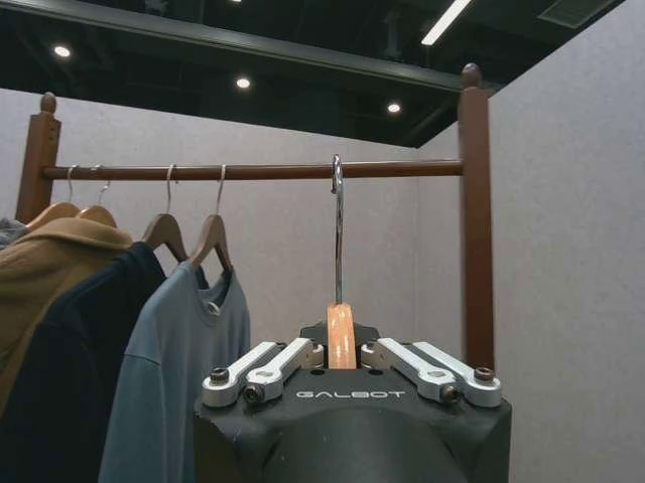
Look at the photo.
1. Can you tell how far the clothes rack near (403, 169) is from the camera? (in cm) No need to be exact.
About 58 centimeters
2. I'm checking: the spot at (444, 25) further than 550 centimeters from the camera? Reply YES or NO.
NO
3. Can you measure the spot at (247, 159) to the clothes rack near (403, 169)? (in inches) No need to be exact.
About 71 inches
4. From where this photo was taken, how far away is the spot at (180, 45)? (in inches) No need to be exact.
About 159 inches
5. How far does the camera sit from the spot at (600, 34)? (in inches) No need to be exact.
About 48 inches
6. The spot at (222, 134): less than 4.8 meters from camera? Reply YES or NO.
YES
